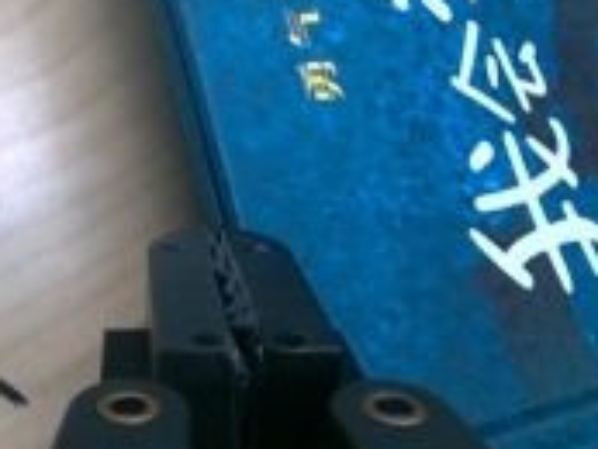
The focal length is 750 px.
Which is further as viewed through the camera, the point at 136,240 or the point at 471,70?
the point at 471,70

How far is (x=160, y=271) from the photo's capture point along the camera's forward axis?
0.313 feet

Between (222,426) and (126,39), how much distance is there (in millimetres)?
87

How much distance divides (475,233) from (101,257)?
0.240 ft

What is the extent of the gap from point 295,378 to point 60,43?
8.3 centimetres

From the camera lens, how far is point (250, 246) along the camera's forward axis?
4.07 inches

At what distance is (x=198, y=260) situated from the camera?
99mm

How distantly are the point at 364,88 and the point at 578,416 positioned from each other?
7.3 centimetres

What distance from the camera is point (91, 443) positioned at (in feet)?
0.212

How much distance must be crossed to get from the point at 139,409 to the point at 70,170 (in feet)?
0.207

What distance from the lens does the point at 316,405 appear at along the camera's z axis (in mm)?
81

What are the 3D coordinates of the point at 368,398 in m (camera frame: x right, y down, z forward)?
(0.007, 0.018, 0.077)

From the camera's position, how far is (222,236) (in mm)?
107

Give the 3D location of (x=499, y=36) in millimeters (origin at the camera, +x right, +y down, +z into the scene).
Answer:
(43, -41, 183)

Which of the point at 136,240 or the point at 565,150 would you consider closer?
the point at 136,240

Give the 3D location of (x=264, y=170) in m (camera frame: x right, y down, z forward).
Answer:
(-0.006, -0.009, 0.125)

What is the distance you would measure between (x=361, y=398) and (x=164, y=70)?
0.084 metres

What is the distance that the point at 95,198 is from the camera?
0.413 feet

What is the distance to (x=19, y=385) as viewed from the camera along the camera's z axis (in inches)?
4.24

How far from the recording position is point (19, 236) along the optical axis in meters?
0.115
